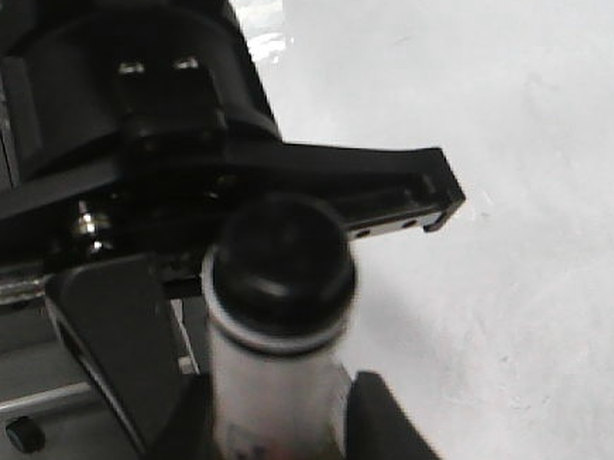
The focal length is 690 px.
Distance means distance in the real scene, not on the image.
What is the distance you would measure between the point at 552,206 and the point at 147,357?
20.7 cm

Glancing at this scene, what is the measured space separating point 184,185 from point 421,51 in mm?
252

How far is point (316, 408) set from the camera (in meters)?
0.085

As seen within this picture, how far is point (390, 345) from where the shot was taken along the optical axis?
1.045 feet

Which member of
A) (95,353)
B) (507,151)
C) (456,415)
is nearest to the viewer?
(95,353)

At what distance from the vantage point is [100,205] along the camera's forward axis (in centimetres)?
14.9

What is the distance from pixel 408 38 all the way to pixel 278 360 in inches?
13.27

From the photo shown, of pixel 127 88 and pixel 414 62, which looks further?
pixel 414 62

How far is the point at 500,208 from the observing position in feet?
1.014

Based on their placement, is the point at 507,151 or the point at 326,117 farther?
the point at 326,117

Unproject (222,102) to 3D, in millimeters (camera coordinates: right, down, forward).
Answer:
(-19, -29, 157)

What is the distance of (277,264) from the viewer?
0.069 metres

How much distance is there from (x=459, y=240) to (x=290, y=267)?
25.7cm

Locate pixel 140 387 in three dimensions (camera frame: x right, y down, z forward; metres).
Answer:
(-0.034, 0.032, 0.140)

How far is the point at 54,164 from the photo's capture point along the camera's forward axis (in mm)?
149

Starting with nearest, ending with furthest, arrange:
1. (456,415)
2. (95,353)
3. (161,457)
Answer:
(161,457)
(95,353)
(456,415)

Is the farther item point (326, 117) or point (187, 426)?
point (326, 117)

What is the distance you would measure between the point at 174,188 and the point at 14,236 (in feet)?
0.119

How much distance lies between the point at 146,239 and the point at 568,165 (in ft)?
0.681

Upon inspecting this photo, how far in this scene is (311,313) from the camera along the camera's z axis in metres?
0.069

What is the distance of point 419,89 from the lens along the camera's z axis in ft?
1.198

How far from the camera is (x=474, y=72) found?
34.6 cm

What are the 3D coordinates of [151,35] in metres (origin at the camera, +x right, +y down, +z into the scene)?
(-0.036, -0.045, 0.159)
